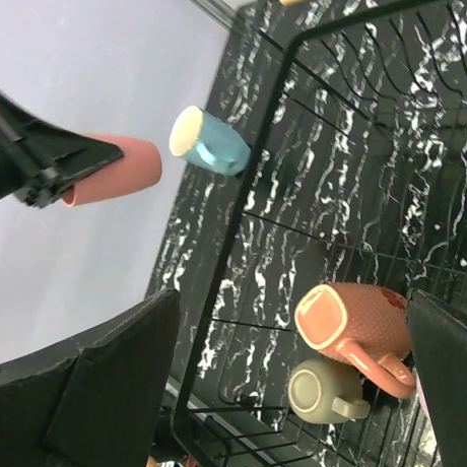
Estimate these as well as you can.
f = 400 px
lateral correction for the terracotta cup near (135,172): Left
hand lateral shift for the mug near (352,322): 5 cm right
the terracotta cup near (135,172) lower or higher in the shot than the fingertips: Higher
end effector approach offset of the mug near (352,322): 8 cm
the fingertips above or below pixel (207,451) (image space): Above
